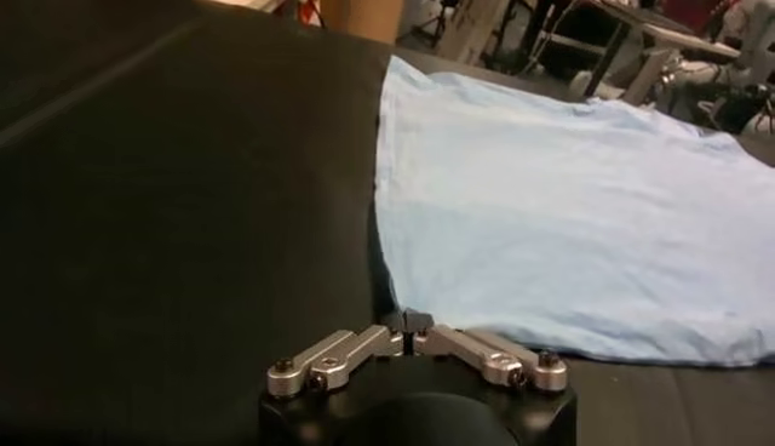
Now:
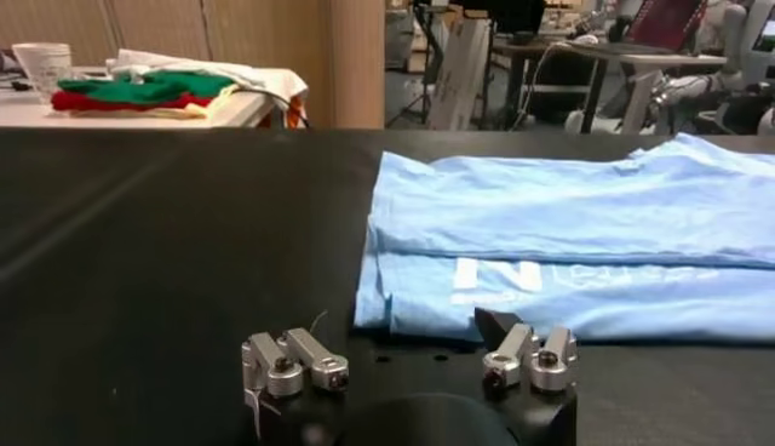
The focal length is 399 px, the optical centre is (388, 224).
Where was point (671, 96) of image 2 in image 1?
[677, 78]
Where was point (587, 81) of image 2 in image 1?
[606, 43]
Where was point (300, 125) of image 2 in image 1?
[314, 21]
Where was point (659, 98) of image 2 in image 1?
[666, 78]
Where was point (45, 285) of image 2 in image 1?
[93, 123]
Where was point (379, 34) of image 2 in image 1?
out of view
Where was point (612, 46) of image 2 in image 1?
[640, 12]
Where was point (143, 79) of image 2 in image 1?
out of view
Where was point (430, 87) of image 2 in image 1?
[448, 10]
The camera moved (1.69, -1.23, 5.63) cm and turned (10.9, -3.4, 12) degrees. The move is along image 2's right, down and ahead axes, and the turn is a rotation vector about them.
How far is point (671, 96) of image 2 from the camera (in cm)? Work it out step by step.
Same point in image 1: (677, 78)
Lens distortion: small
Corrected for the turn = (677, 78) rotated by (-10.9, 3.4, -12) degrees = (666, 98)
Shift in x = 666 - 671 = -5 px, too small to triangulate
Depth ≈ 179.3 cm
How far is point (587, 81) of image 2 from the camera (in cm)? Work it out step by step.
Same point in image 1: (606, 43)
Lens distortion: small
Corrected for the turn = (606, 43) rotated by (-10.9, 3.4, -12) degrees = (586, 83)
Shift in y = 83 - 81 = 2 px, too small to triangulate
Depth ≈ 358.4 cm
